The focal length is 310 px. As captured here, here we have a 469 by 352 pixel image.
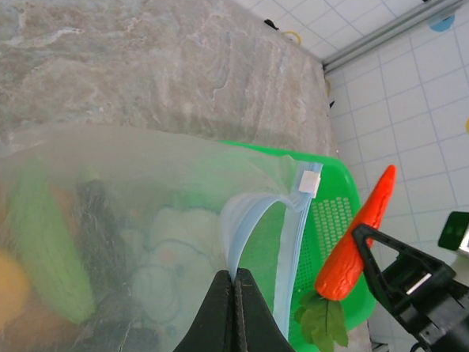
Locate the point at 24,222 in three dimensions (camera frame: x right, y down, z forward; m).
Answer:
(-0.190, 0.041, 0.274)

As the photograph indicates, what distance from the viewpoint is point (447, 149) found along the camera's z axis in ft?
2.205

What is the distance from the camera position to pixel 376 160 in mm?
780

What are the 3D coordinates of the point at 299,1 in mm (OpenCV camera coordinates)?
(142, -380, 678)

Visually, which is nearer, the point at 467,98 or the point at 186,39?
the point at 186,39

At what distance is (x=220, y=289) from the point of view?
0.078 m

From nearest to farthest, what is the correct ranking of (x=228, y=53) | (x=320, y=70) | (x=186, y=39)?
(x=186, y=39)
(x=228, y=53)
(x=320, y=70)

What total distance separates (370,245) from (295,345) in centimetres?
17.0

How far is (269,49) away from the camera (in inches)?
26.36

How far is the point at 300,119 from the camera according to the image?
0.686 m

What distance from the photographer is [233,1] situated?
0.628 meters

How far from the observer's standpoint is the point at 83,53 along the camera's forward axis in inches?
14.65

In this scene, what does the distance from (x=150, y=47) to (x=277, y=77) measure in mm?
305

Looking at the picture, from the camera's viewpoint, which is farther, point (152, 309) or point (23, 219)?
point (152, 309)

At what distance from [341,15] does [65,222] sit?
2.406 ft

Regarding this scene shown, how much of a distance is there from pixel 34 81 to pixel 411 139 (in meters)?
0.744

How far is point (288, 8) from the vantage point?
27.36 inches

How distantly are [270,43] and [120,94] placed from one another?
16.09 inches

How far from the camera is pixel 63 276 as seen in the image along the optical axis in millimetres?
280

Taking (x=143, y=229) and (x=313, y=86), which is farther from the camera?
(x=313, y=86)

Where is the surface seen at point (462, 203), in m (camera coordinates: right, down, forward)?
(0.472, 0.057, 0.641)

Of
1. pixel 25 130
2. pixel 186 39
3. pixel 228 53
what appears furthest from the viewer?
pixel 228 53

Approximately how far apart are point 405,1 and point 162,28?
1.889ft
